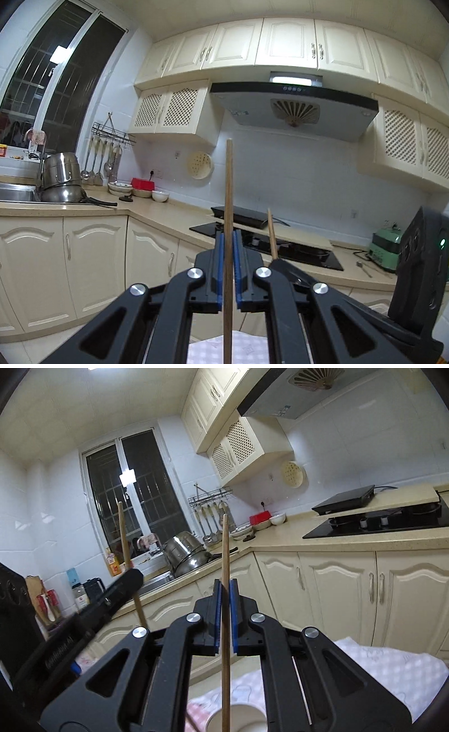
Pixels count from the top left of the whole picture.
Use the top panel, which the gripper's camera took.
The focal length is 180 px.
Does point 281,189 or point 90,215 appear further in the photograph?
point 281,189

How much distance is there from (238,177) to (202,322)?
1.00 meters

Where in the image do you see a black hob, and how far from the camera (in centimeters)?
(302,251), 82.0 centimeters

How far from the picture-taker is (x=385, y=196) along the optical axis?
920mm

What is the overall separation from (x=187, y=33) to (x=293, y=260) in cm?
180.5

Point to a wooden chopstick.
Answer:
(229, 193)

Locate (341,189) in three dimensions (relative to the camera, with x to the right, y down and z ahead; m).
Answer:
(0.788, 0.038, 1.065)

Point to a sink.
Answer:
[5, 193]

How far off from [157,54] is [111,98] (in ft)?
1.90

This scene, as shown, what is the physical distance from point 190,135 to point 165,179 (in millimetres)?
580

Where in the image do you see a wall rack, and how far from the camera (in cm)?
[113, 134], 133.1 cm

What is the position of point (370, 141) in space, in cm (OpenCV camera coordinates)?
(82.4, -24.1, 78.3)

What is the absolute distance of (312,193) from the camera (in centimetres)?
114.7

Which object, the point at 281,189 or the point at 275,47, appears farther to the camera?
the point at 281,189

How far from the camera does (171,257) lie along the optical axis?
2.766ft

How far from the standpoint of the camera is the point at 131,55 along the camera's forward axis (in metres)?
1.23

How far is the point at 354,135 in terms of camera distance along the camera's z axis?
0.96m

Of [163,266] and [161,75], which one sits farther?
[161,75]

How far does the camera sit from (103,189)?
1302 mm

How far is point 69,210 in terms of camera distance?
2.085 ft

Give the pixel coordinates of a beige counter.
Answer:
[165, 212]

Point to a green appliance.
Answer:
(385,250)

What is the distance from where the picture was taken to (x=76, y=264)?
0.66 metres
